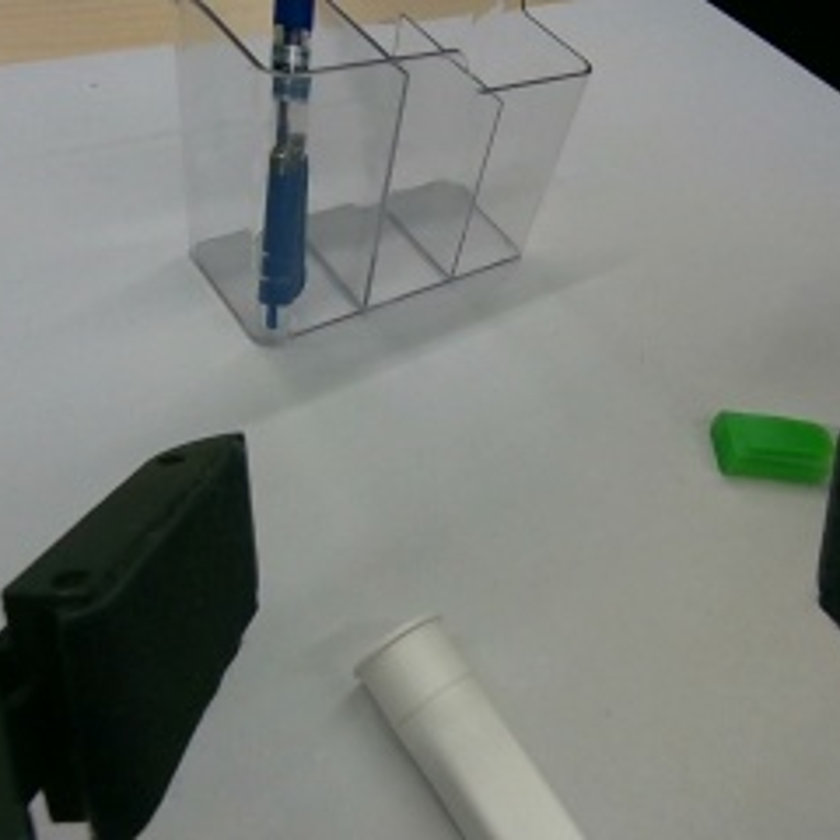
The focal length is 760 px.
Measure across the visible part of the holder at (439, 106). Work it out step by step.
True span ≈ 12.9 cm
Opposite edges: (187, 171), (551, 171)
Apparent span = 551 − 187 = 364 px
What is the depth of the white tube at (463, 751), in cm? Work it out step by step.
True span ≈ 2.1 cm
Opposite edges: (427, 775), (503, 725)
Apparent span = √((503 − 427)² + (775 − 725)²) = 91 px
Distance from the camera = focal length × true span / apparent span = 760 × 2.1 / 91 = 17.5 cm
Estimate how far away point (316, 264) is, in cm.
24.8
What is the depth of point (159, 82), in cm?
34.5
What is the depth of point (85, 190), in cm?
28.9
